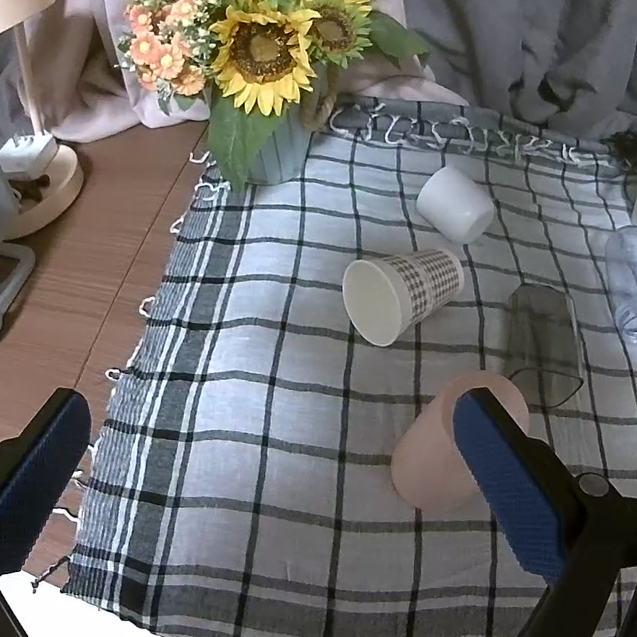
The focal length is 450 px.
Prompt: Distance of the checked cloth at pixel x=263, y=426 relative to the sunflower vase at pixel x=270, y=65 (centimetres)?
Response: 29.2cm.

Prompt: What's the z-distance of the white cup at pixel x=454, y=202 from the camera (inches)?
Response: 16.5in.

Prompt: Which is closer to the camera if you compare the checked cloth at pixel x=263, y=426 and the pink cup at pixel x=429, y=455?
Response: The pink cup.

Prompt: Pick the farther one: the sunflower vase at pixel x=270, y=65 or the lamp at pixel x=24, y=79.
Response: The lamp.

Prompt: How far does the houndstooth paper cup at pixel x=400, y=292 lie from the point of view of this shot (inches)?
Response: 12.9in.

